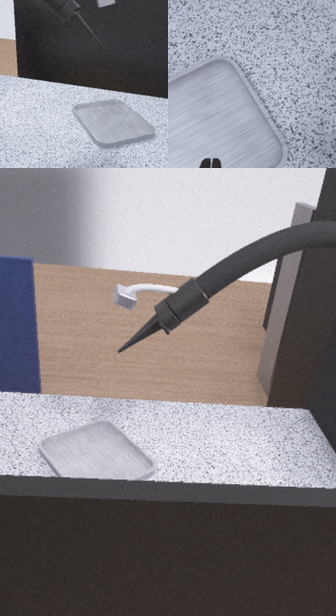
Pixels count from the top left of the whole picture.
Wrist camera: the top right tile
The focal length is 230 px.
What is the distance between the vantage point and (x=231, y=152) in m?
0.326

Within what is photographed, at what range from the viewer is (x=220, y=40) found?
394 millimetres

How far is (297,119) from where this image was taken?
0.354 m

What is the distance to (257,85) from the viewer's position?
0.369m

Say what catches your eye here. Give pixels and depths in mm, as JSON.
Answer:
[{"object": "tray", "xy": [182, 134], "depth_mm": 329}]

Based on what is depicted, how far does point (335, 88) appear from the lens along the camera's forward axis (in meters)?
0.378
